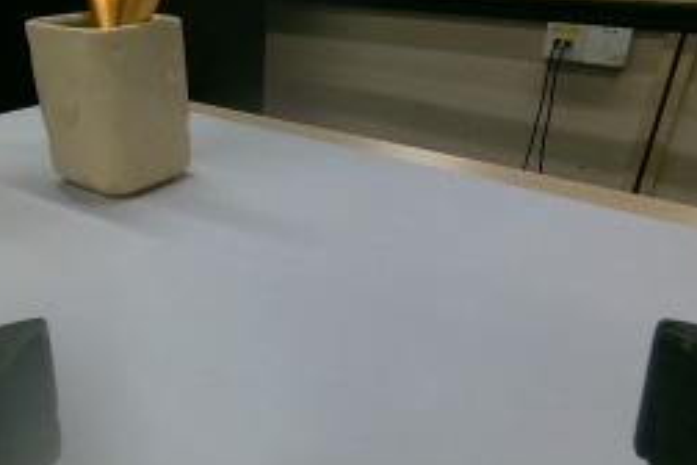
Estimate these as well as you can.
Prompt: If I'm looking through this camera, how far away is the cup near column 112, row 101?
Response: 37.5 cm

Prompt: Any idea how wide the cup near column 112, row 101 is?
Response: 9.8 cm

